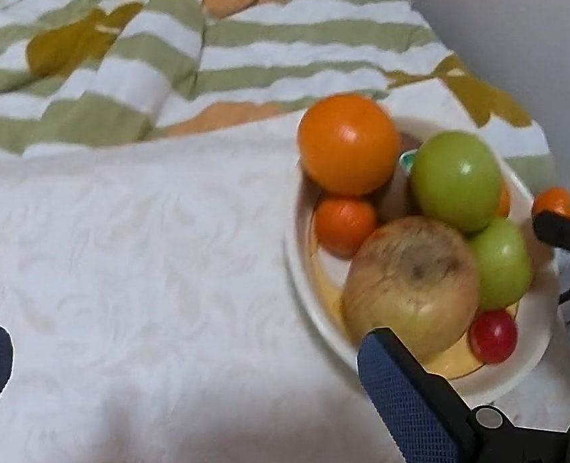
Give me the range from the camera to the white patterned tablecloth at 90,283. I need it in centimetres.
21.7
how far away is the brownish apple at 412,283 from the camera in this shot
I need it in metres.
0.185
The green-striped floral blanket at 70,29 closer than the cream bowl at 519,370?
No.
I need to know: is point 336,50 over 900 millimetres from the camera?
No.
